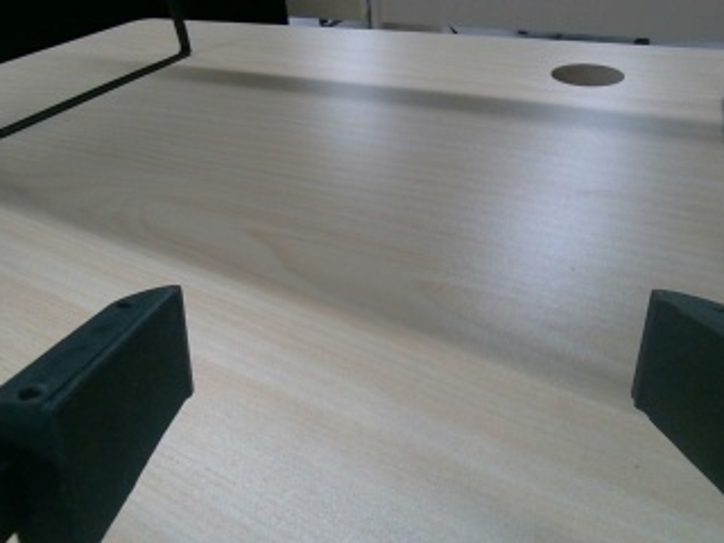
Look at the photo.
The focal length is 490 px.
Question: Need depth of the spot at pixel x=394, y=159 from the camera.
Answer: Close to 13.6 centimeters.

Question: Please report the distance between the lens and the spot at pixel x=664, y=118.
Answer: 14.6 centimeters, roughly.

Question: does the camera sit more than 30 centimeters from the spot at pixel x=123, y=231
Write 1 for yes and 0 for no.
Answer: 0

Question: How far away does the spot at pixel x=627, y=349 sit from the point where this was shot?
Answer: It's 8.1 centimeters away.

